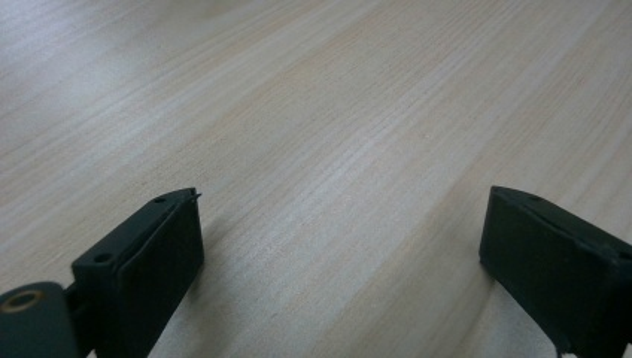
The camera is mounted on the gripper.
What is the distance between the camera and the spot at (464, 69)?
14.0 centimeters
Can you tell how far the spot at (520, 33) is from the camera?
15.1 centimeters
Am I right that the spot at (257, 105) is closer to the camera than the spot at (154, 328), or not? Return a boolean.
False
Please report the distance between the lens and the spot at (321, 202).
11.0 centimeters
What is the distance between the camera and the spot at (421, 148)?
12.1 centimeters
I'd like the distance from the camera to the spot at (433, 264).
10.1 centimeters
how far apart the spot at (464, 69) and the spot at (257, 105)
9.0 centimeters
Report the point-to-point distance between the spot at (154, 328) and the spot at (421, 148).
10.0 centimeters
